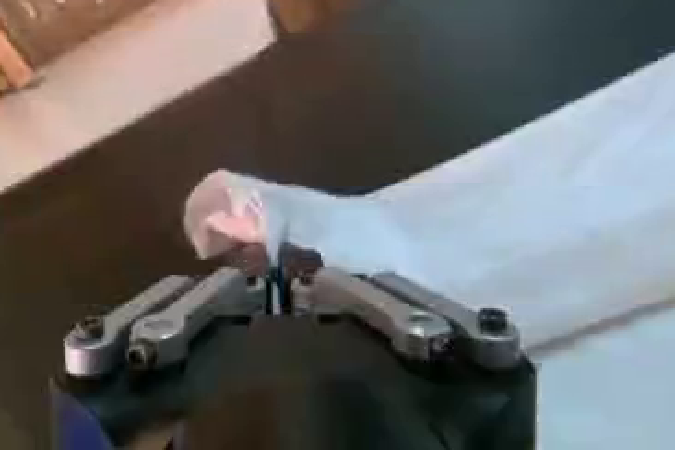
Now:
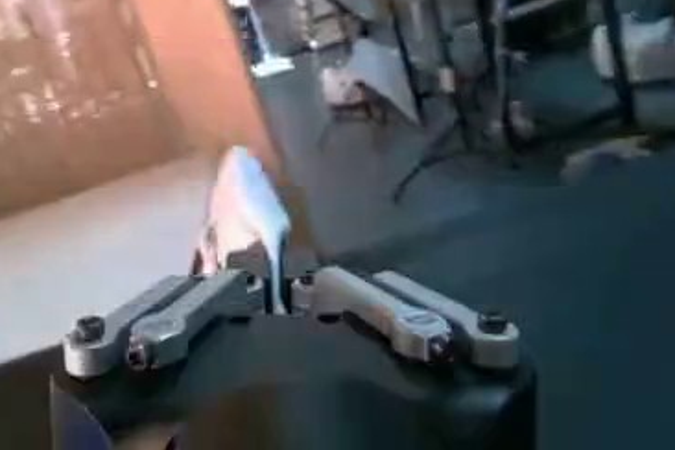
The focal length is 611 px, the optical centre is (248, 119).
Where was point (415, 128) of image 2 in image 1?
out of view
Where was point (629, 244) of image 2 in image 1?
out of view
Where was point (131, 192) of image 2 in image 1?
[177, 0]
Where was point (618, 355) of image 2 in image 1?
out of view
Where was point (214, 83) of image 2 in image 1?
out of view
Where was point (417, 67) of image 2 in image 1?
out of view
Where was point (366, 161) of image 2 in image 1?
out of view
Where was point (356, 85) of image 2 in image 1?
out of view
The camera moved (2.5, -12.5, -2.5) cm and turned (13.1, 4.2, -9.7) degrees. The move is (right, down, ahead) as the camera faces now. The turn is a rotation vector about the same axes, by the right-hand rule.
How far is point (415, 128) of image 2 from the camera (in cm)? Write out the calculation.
Same point in image 1: out of view, so can't triangulate
Depth by eye ~ 329.2 cm
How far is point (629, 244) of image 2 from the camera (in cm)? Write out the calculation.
Same point in image 1: out of view, so can't triangulate
Depth by eye ~ 52.0 cm
